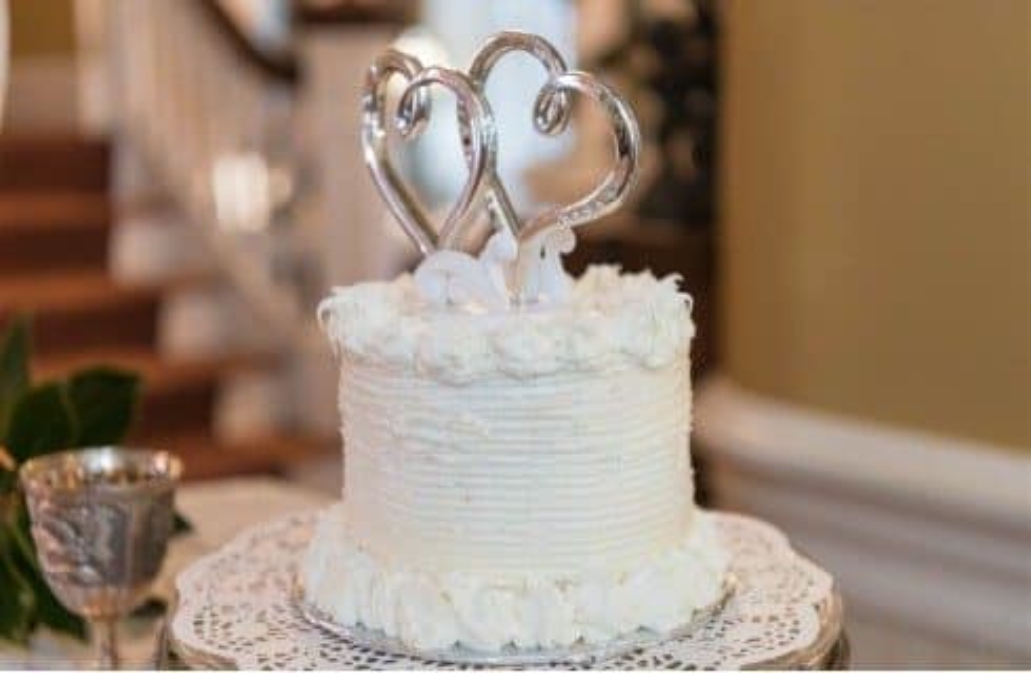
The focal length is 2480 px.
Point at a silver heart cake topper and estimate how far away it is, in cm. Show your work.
Location: (512, 238)
Edges: (474, 57), (529, 303)
Span in pixels = sqrt((529 - 474)**2 + (303 - 57)**2) = 252 px
Physical span ~ 12.2 cm
Distance from the camera = focal length * physical span / span in pixels = 2480 * 12.2 / 252 = 120.1 cm
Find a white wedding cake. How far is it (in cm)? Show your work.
Location: (510, 406)
Edges: (484, 45), (527, 646)
Span in pixels = sqrt((527 - 484)**2 + (646 - 45)**2) = 603 px
Physical span ~ 28.0 cm
Distance from the camera = focal length * physical span / span in pixels = 2480 * 28.0 / 603 = 115.2 cm
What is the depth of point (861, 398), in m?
1.810
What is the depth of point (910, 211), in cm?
174.5
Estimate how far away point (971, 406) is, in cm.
172.0
